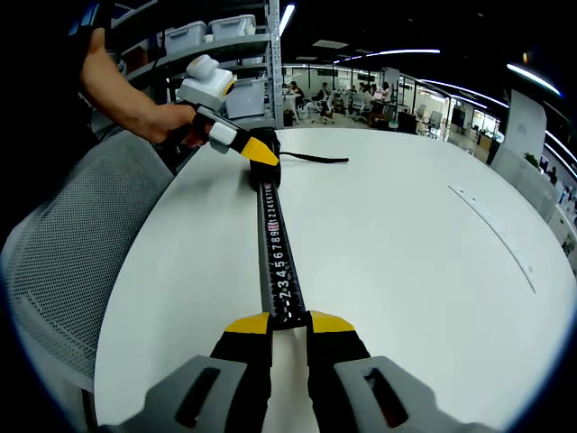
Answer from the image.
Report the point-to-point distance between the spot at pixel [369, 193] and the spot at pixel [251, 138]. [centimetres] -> 19.0 cm
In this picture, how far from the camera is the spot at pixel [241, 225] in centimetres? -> 22.4 cm
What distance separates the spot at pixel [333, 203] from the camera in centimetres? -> 25.3 cm
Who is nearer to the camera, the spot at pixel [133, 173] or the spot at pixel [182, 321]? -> The spot at pixel [182, 321]
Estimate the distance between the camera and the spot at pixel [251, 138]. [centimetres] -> 24.0 cm
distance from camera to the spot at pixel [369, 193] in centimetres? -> 27.2 cm
